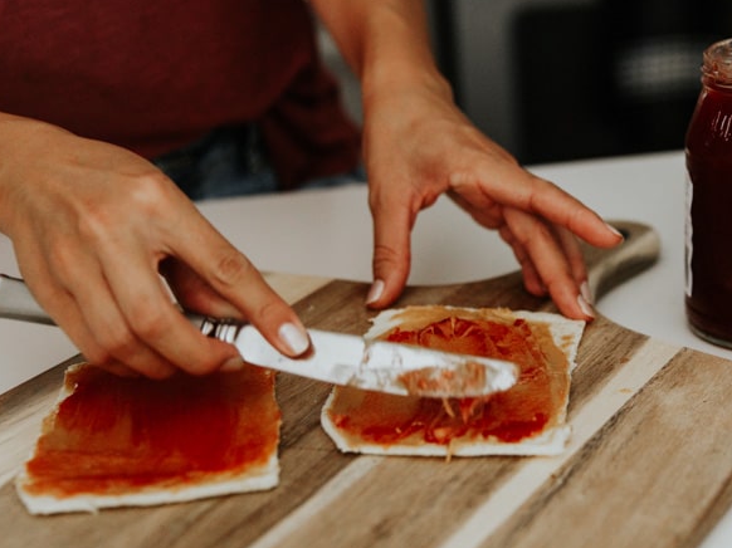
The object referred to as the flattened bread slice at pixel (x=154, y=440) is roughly 102 mm long.
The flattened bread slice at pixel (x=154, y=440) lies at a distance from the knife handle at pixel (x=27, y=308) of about 82 mm.
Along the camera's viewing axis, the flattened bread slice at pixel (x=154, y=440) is 732 mm out.
